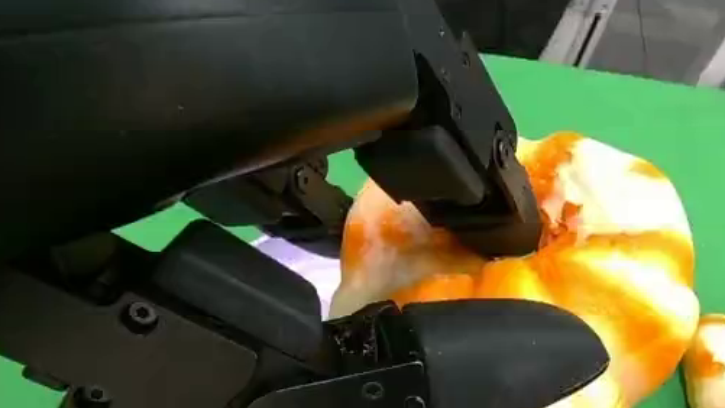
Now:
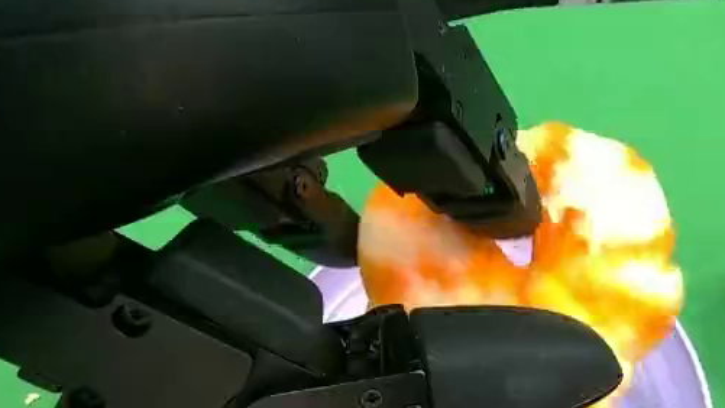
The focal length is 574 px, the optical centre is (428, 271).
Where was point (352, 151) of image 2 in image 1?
hidden
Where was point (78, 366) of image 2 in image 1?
on the gripper
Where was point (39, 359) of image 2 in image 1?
on the gripper
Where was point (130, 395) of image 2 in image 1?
on the gripper
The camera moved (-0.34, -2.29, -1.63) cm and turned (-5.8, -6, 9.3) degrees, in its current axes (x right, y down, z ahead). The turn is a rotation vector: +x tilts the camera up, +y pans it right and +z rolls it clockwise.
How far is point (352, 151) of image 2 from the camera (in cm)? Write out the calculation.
In image 1: hidden, so can't triangulate
Depth ≈ 37.6 cm
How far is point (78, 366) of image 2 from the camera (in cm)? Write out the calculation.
In image 1: it moves with the camera, so can't triangulate
Depth ≈ 7.7 cm
